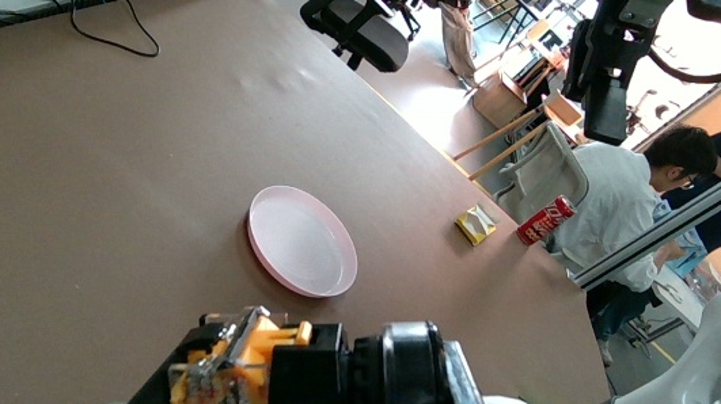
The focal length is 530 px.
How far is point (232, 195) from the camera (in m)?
0.74
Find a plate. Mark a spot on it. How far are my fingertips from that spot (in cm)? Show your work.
Where the fingertips would meet: at (318, 364), depth ≈ 16.4 cm
Plate: at (300, 241), depth ≈ 76.5 cm
Ahead = object depth - fingertip depth = 76.5 - 16.4 = 60.1 cm
Right of the fingertips ≈ -6.4 cm
Down from the fingertips ≈ 4.8 cm
Straight-line distance = √(ahead² + right² + down²) = √(60.1² + (-6.4)² + 4.8²) = 60.6 cm
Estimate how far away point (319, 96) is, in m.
1.14
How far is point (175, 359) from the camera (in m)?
0.14
